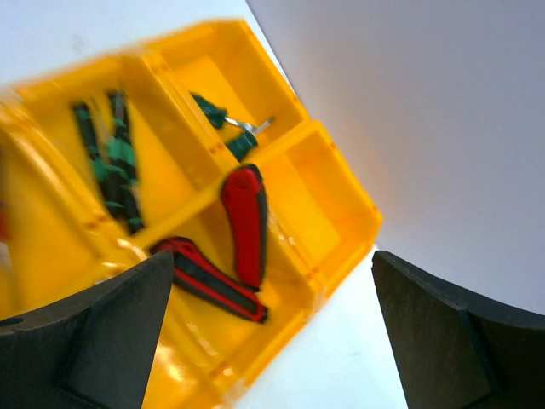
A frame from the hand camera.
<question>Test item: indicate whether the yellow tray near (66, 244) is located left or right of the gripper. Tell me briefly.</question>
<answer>Confirmed: left.</answer>
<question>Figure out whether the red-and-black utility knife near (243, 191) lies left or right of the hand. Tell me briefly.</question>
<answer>Left for the red-and-black utility knife near (243, 191).</answer>
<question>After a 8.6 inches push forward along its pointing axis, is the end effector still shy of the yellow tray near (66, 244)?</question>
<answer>no</answer>
